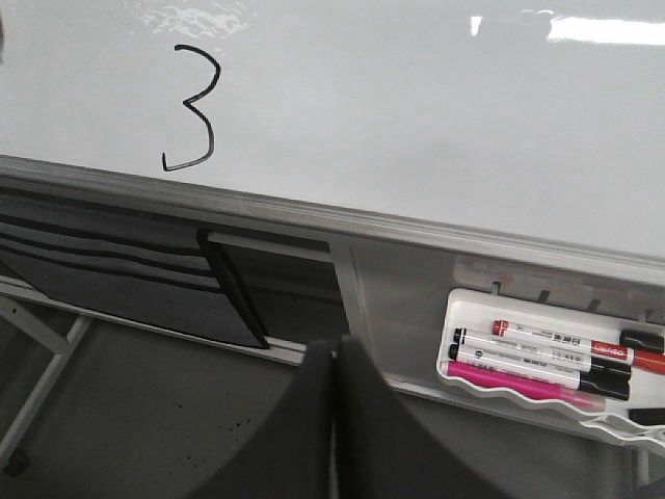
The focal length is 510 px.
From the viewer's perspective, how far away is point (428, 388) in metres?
0.710

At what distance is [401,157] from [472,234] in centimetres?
6.9

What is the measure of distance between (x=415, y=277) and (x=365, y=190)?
0.146 metres

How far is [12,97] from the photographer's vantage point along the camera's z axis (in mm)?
414

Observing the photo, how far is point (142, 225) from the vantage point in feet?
1.720

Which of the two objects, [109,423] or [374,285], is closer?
[374,285]

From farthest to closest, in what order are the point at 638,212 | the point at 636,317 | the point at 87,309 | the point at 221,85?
the point at 87,309 → the point at 636,317 → the point at 221,85 → the point at 638,212

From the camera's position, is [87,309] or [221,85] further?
[87,309]

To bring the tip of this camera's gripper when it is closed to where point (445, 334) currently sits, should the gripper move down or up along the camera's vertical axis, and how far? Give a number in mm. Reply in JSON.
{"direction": "down", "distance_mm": 52}

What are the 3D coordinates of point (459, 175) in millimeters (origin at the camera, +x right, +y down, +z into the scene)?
(79, -41, 326)

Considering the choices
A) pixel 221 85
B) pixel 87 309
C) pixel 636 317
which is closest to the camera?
pixel 221 85

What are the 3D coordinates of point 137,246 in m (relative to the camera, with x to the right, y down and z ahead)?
(-0.219, 0.009, 0.562)

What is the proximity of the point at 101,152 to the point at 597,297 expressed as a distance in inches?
16.44

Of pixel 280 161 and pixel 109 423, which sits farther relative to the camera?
pixel 109 423

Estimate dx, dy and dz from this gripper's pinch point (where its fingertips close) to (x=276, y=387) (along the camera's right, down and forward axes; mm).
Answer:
(-139, 309, 1053)

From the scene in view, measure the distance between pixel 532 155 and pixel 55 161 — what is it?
371 mm

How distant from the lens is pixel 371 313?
1.808 feet

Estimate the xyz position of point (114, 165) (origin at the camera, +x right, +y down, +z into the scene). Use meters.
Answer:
(-0.178, -0.058, 0.410)

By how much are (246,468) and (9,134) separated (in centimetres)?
46.3

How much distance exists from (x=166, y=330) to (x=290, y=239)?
1.347ft

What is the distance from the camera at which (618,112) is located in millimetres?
285

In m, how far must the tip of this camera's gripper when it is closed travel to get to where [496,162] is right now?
0.236

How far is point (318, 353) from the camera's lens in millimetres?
105

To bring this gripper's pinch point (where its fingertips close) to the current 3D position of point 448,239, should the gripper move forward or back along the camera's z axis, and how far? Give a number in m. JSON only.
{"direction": "forward", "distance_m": 0.224}

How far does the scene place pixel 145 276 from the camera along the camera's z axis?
0.621m

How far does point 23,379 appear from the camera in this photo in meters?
1.244

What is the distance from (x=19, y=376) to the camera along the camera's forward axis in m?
1.250
